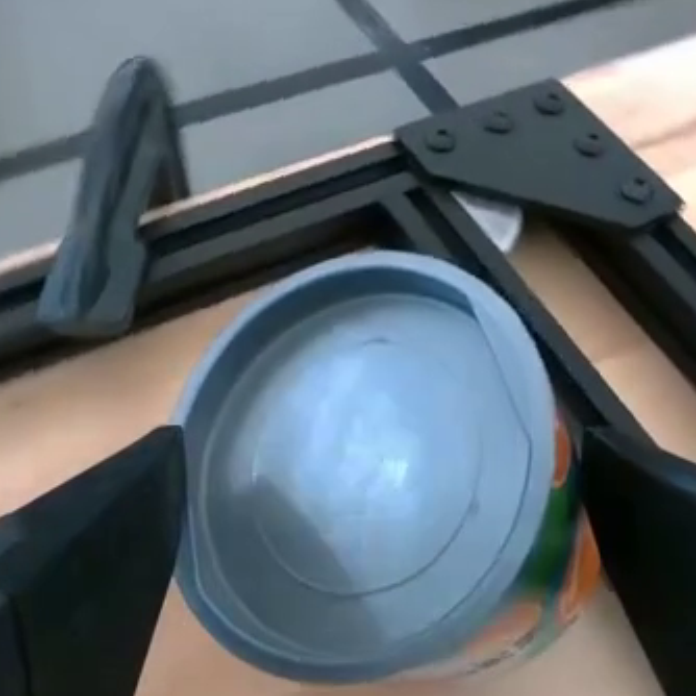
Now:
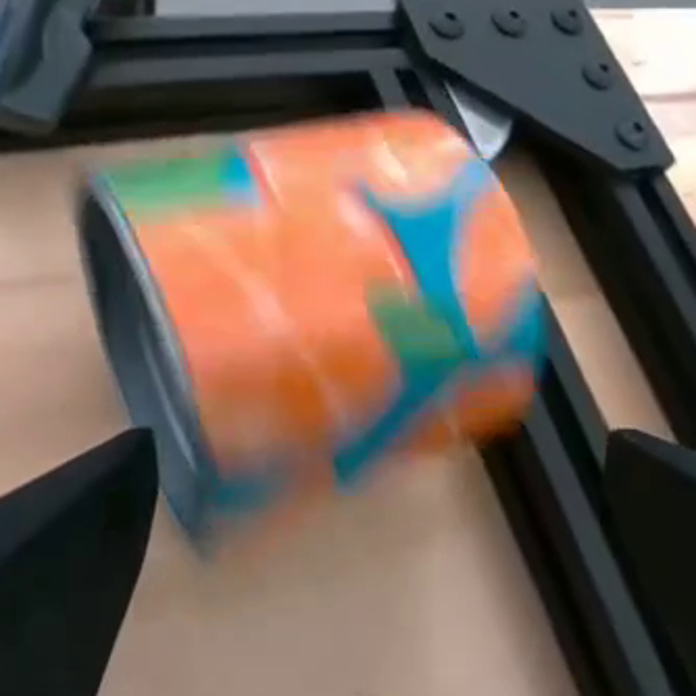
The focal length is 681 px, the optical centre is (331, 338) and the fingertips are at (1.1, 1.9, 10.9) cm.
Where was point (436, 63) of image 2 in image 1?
[438, 178]
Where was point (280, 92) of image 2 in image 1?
[308, 239]
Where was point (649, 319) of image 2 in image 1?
out of view
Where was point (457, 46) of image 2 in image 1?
[454, 157]
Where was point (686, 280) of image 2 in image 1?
out of view
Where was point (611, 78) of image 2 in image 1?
[603, 143]
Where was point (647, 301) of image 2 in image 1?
[691, 339]
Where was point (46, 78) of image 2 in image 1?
[115, 287]
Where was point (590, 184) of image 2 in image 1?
[609, 244]
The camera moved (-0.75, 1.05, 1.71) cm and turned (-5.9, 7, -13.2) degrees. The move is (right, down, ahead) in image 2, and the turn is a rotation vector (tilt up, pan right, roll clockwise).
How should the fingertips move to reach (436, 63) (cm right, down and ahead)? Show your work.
In image 1: (438, 178)
Lens distortion: small
Without the rotation = (438, 178) rotated by (5.9, -7, 13.2) degrees = (399, 125)
Parallax in y = 125 - 63 = 62 px
Pixels from centre = 125 - 338 = -213 px
Depth = (focal length * move down - pixels from centre * move ahead) / parallax = (681 * 1.05 - (-213) * 1.71) / 62 = (715.05 - (-364.23)) / 62 = 1079.28 / 62 = 17.4 cm
Right of the camera = (x - centre x) * depth / focal length = (436 - 331) * 17.4 / 681 = 2.7 cm
Down from the camera = (y - centre y) * depth / focal length = (63 - 338) * 17.4 / 681 = -7.0 cm
Offset = (right, down, depth) - fingertips = (2.7, -7.0, 17.4) - (1.1, 1.9, 10.9) = (1.6, -8.9, 6.5) cm
Between the fingers? no
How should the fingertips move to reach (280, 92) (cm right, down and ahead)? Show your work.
In image 1: (308, 239)
Lens distortion: small
Without the rotation = (308, 239) rotated by (5.9, -7, 13.2) degrees = (256, 153)
Parallax in y = 153 - 92 = 61 px
Pixels from centre = 153 - 338 = -185 px
Depth = (focal length * move down - pixels from centre * move ahead) / parallax = (681 * 1.05 - (-185) * 1.71) / 61 = (715.05 - (-316.35)) / 61 = 1031.4 / 61 = 16.9 cm
Right of the camera = (x - centre x) * depth / focal length = (280 - 331) * 16.9 / 681 = -1.3 cm
Down from the camera = (y - centre y) * depth / focal length = (92 - 338) * 16.9 / 681 = -6.1 cm
Offset = (right, down, depth) - fingertips = (-1.3, -6.1, 16.9) - (1.1, 1.9, 10.9) = (-2.4, -8.0, 6.0) cm
Between the fingers? no
